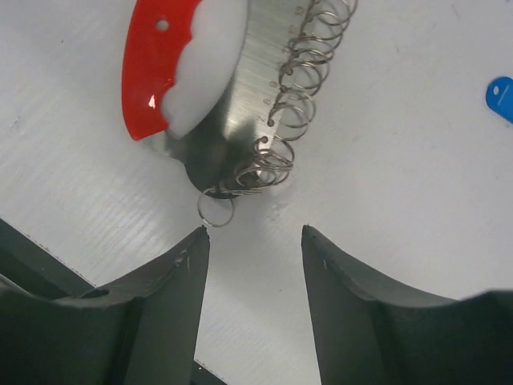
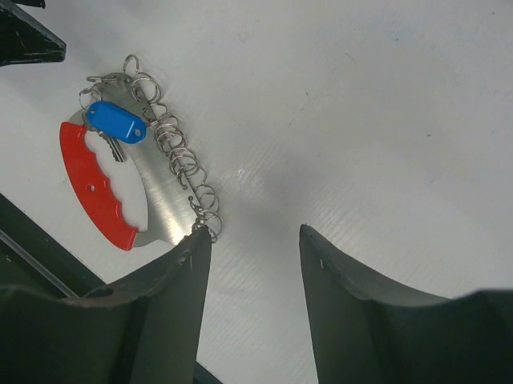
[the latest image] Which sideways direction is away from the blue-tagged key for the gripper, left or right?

Right

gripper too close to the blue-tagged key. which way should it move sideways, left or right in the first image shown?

Left

